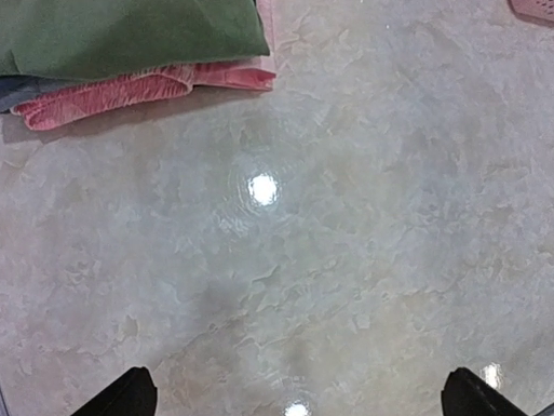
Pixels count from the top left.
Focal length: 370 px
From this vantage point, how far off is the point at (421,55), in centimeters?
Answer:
approx. 36.4 cm
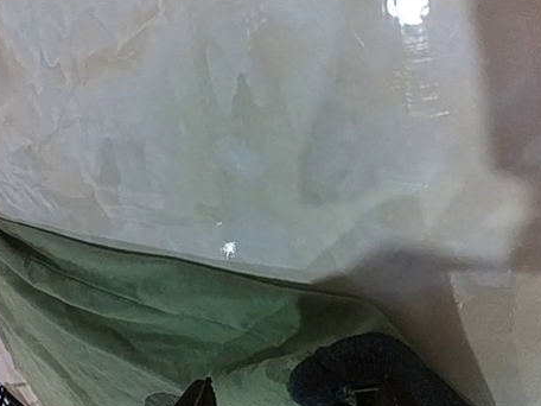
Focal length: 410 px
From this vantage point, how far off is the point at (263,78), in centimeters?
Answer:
approx. 11.3 cm
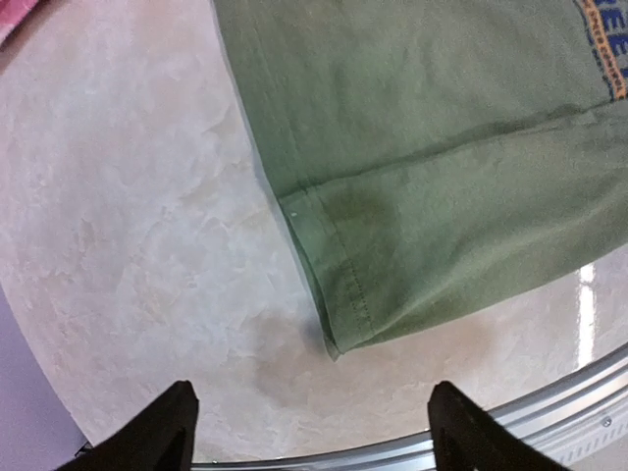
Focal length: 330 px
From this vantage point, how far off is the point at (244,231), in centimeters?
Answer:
approx. 20.4 cm
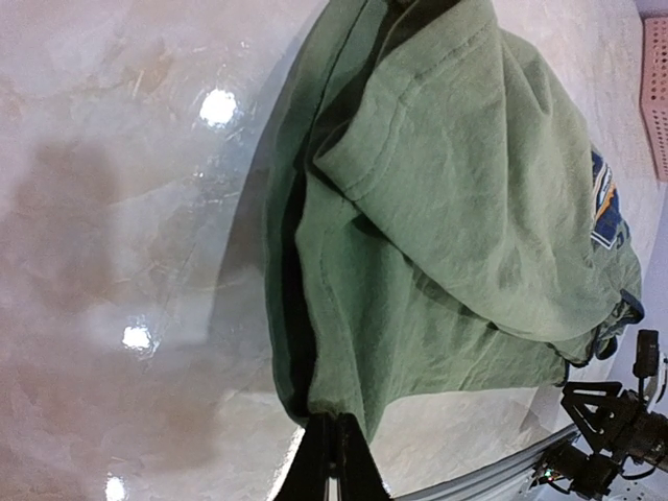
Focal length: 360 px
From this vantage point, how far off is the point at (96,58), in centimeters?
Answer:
approx. 9.4 cm
